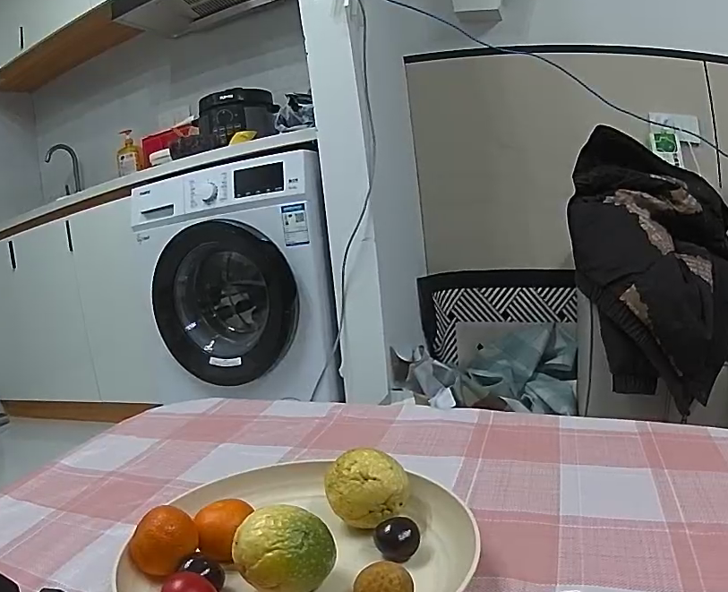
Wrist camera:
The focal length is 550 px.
Q1. How far is the surface at [47, 293] from where the picture was taken? Tell me briefly.
A1. Estimated at 206.6 cm.

Q2. How far is the surface at [188, 589] from where the picture was taken? Tell me briefly.
A2. Estimated at 23.7 cm.

Q3. How far is the surface at [353, 428] from where the picture was taken? Tell me briefly.
A3. Estimated at 53.2 cm.

Q4. How far is the surface at [683, 441] from where the picture was taken? Tell me briefly.
A4. Estimated at 43.7 cm.

Q5. How far is the surface at [223, 302] from where the picture was taken? Tell me briefly.
A5. Estimated at 180.9 cm.

